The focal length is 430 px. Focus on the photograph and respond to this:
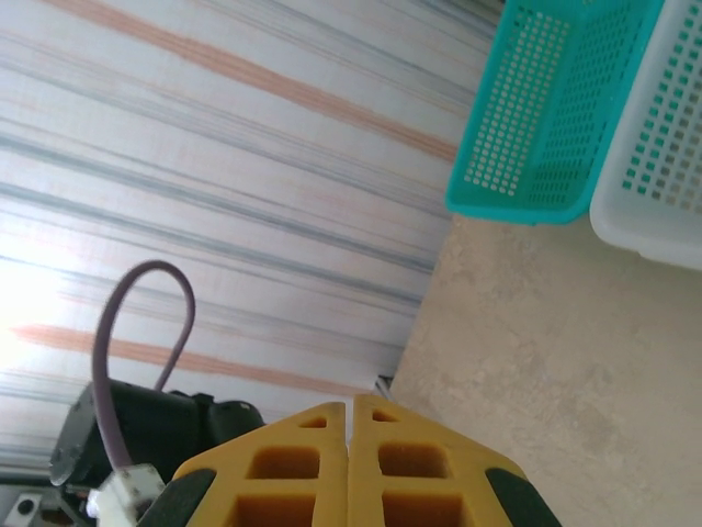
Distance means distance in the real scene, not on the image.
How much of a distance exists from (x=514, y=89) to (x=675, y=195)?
307 mm

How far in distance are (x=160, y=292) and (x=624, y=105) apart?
726mm

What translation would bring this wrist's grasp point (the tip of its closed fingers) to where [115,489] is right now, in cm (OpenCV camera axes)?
(-9.4, 5.8, 7.8)

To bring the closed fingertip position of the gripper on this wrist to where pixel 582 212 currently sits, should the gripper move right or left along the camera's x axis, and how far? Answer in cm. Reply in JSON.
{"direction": "right", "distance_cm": 20.8}

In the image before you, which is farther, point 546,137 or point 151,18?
point 151,18

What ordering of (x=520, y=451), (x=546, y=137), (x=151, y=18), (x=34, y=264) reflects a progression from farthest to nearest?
(x=34, y=264) → (x=151, y=18) → (x=546, y=137) → (x=520, y=451)

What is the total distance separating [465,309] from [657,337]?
307 millimetres

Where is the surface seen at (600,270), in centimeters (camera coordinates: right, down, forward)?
(27.7, 1.1, 47.1)

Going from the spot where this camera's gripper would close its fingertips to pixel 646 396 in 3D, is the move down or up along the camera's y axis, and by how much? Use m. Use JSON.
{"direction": "down", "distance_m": 0.090}

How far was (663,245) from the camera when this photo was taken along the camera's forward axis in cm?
30.4

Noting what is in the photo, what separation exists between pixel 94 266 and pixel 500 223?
0.674 meters

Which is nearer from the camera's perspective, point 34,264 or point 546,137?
point 546,137

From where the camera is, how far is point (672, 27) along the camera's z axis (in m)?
0.350

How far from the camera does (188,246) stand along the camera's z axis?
76.1cm

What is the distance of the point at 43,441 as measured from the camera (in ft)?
2.621

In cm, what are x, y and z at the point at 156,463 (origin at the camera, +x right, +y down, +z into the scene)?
(-10.4, 11.0, 23.2)

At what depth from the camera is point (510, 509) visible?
54 mm

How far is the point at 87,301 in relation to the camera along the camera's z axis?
74.6 cm

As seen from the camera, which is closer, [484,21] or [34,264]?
[34,264]

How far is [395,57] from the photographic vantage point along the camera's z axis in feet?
2.516

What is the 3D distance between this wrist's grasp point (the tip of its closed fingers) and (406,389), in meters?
0.738

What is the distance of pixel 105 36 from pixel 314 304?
0.559 meters

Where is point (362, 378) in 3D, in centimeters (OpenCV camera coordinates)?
(3.0, 24.7, 91.1)

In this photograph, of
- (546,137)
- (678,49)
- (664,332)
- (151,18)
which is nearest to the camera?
(678,49)

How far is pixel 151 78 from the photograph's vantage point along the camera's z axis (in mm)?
684

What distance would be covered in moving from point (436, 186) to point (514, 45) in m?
0.297

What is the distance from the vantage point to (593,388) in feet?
1.452
